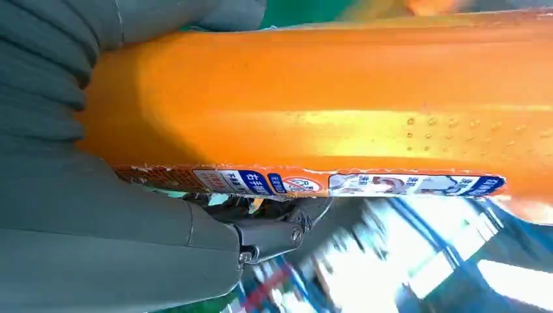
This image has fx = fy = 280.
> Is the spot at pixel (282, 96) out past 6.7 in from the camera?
no
